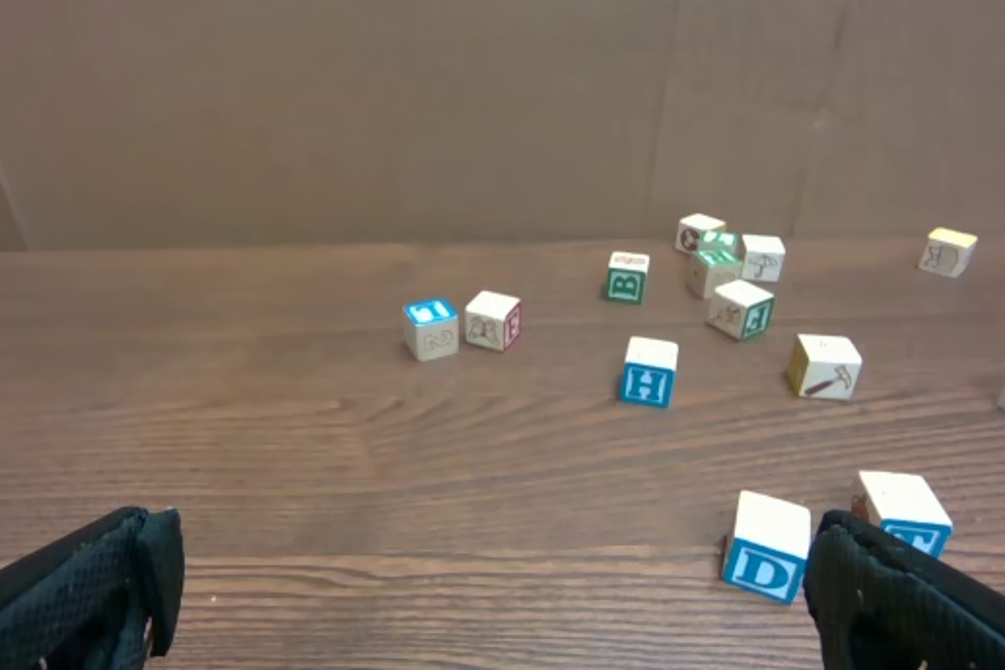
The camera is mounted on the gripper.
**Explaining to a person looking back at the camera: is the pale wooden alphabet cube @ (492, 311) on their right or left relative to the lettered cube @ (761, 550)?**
right

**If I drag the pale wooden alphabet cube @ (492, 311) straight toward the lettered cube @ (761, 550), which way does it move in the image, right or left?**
right

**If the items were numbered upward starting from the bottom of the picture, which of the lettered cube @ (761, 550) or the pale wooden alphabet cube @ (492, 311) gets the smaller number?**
the lettered cube

